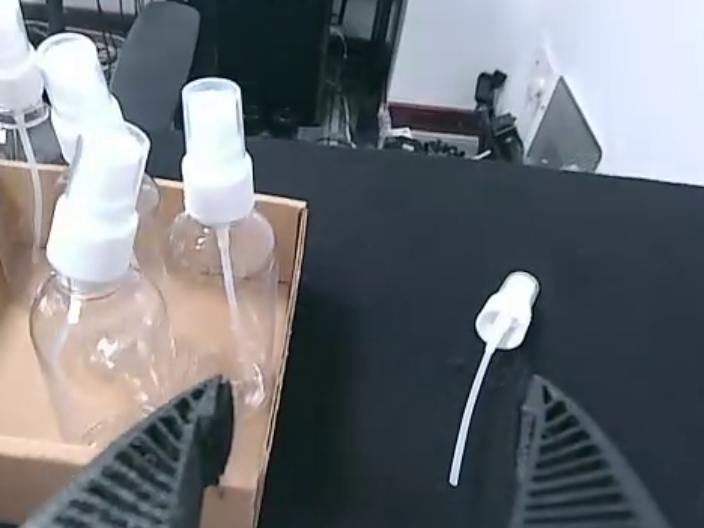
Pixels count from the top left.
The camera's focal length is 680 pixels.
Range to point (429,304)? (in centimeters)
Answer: about 32.5 centimeters
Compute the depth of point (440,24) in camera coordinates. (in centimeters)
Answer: about 165.0 centimeters
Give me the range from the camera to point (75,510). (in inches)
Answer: about 3.5 inches
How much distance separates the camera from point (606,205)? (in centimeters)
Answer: about 38.8 centimeters
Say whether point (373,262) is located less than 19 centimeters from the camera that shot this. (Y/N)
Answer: N
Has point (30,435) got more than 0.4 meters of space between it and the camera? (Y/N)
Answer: N
